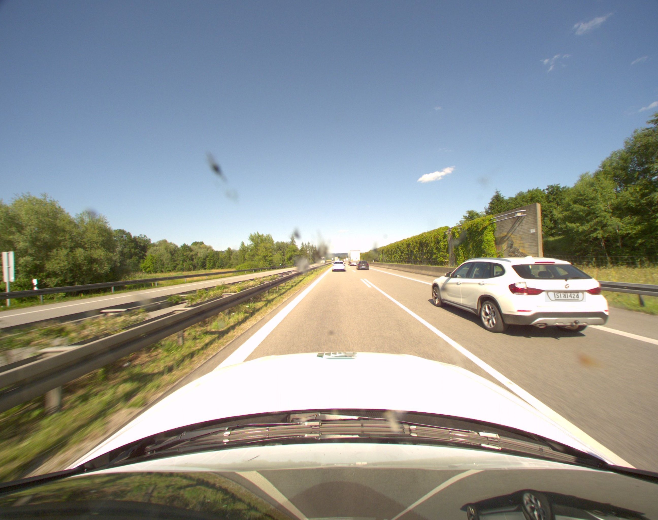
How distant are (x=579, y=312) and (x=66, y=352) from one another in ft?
21.1

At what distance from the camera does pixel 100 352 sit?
2.68m

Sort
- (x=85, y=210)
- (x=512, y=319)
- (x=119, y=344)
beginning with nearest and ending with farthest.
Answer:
1. (x=119, y=344)
2. (x=512, y=319)
3. (x=85, y=210)

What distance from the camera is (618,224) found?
27.6 m

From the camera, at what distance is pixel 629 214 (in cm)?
3010

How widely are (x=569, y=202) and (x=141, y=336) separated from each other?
4842 cm

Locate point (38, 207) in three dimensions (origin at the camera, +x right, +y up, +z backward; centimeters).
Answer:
(-3236, 557, -2696)

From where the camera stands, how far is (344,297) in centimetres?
968

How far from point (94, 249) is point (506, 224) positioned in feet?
135

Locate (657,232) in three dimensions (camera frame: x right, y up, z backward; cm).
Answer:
(3397, 264, -2584)

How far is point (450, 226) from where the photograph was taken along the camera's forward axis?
23.6 m

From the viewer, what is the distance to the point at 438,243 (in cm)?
2473

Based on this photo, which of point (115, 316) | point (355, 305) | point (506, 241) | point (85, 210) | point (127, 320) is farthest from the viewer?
point (85, 210)

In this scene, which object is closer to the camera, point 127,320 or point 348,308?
point 127,320

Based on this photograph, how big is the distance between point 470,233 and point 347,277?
10285 millimetres

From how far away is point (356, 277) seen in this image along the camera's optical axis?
2142cm

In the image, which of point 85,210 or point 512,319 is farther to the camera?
point 85,210

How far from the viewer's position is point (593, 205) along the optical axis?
29064 mm

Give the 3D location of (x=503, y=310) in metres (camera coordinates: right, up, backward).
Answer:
(3.25, -0.98, -4.70)

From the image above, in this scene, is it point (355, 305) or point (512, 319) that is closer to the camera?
point (512, 319)

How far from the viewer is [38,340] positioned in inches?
113

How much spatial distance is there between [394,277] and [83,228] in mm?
36018

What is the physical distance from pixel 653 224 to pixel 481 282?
3684 cm
